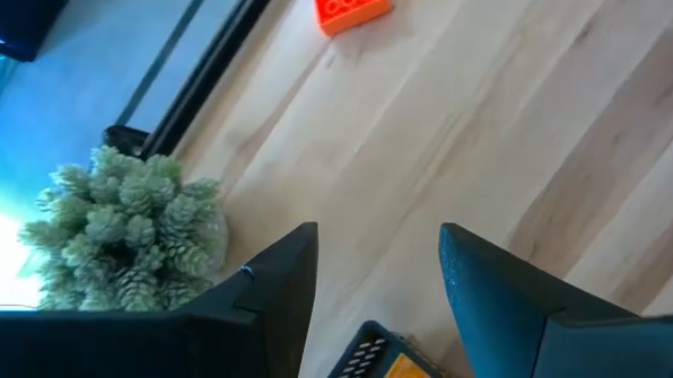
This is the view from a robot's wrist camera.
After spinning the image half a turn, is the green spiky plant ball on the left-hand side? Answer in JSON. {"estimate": "no"}
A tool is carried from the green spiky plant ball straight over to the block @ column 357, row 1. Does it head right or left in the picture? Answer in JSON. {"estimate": "right"}
